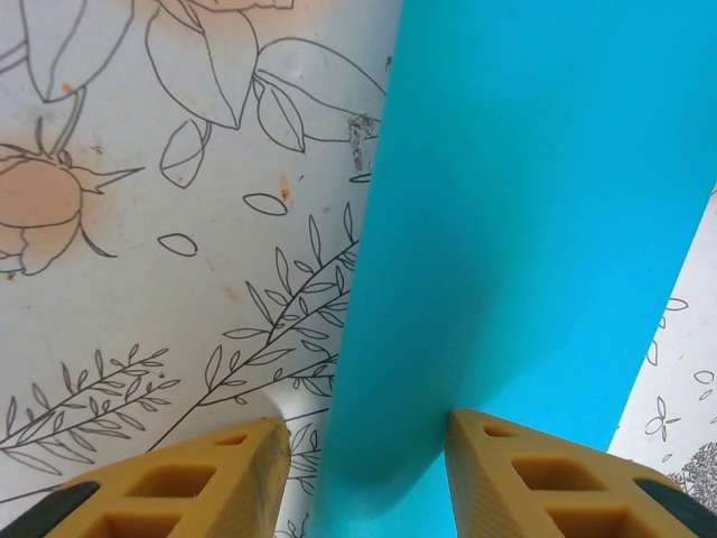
dist the paper located at [527, 202] to pixel [371, 474] ... 2.7 inches
estimated depth of the paper located at [527, 202] ... 3.4 inches
pixel [85, 136] depth from viewpoint ... 2.5 inches
camera-to-pixel [133, 460] distance ... 2.8 inches
pixel [217, 387] distance from pixel [534, 252] ... 2.7 inches
pixel [217, 387] z-depth ... 3.3 inches
